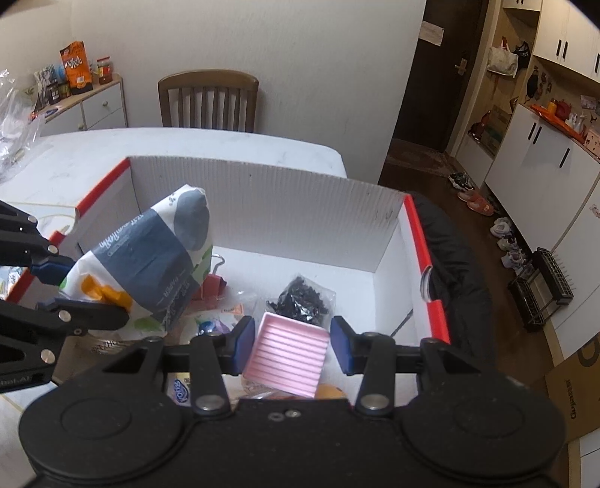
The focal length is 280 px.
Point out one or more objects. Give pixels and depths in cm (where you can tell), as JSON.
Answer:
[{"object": "white corrugated box", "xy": [263, 195], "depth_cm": 25.6}, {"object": "black rack", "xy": [544, 285]}, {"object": "wooden chair", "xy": [208, 101], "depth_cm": 105.8}, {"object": "pink ridged dish", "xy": [289, 353], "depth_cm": 14.5}, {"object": "grey-and-white tissue pack", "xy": [150, 259], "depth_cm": 14.6}, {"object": "cardboard box", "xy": [578, 394]}]

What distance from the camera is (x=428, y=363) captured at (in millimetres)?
73

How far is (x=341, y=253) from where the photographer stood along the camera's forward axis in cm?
29.4

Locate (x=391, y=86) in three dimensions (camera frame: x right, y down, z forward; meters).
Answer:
(0.406, -0.706, 0.955)

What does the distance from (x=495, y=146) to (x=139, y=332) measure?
8.631 ft

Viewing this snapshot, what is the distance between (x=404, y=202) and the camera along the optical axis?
0.771ft

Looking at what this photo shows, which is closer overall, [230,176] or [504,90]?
[230,176]

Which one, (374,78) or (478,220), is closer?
(374,78)

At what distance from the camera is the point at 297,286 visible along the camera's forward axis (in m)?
0.259

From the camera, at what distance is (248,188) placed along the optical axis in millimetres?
252

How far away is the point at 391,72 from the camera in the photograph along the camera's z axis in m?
0.910

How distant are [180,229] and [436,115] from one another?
9.834ft

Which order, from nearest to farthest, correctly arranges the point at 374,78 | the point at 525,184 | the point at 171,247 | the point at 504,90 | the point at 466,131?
the point at 171,247
the point at 374,78
the point at 525,184
the point at 504,90
the point at 466,131

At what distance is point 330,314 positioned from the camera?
25.0cm

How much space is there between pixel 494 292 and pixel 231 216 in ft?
5.405

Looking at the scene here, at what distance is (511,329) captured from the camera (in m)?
1.149

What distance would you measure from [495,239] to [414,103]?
1.520 m

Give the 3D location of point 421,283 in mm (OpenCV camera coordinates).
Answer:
(87, 18, 175)
